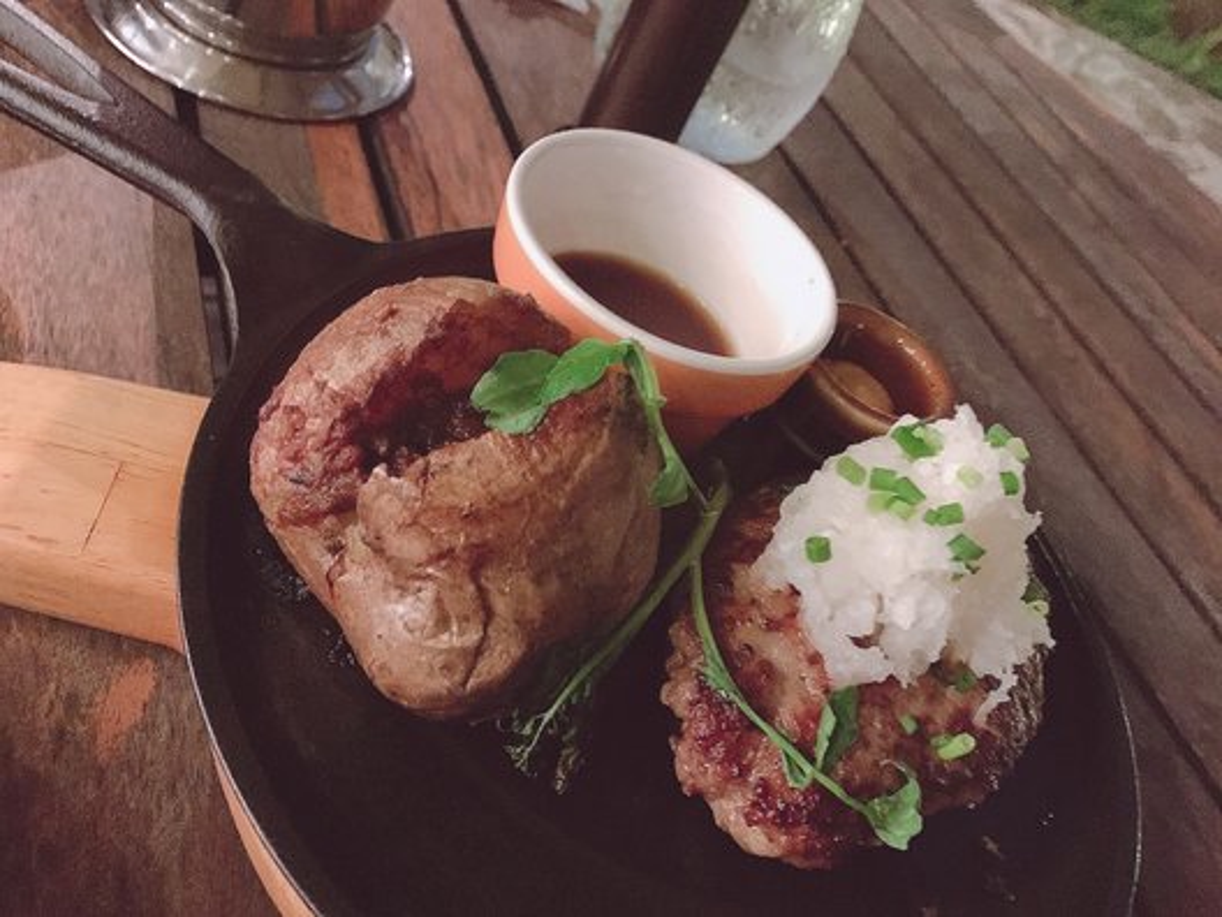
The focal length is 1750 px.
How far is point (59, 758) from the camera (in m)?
0.346
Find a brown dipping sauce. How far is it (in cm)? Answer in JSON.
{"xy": [646, 299], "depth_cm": 43.3}
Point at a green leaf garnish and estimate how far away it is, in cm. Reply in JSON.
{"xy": [595, 668], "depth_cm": 34.6}
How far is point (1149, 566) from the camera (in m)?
0.493
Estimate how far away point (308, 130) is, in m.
0.496
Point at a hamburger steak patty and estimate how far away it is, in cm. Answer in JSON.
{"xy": [801, 705], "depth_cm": 34.9}
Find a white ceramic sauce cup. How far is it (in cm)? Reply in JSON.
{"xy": [683, 251], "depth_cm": 43.6}
